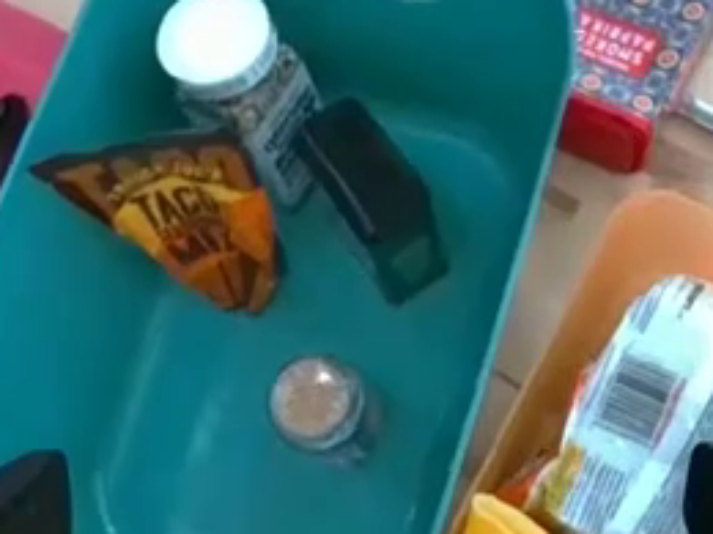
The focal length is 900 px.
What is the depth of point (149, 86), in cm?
36.9
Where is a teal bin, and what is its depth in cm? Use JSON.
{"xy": [239, 379], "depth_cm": 41.6}
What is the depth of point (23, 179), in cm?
33.4
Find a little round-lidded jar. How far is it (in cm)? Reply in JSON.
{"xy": [319, 406], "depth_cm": 36.0}
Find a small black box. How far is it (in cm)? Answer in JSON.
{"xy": [371, 193], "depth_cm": 34.6}
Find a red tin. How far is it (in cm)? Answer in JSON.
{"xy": [634, 9], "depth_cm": 36.9}
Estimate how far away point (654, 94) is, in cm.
36.0
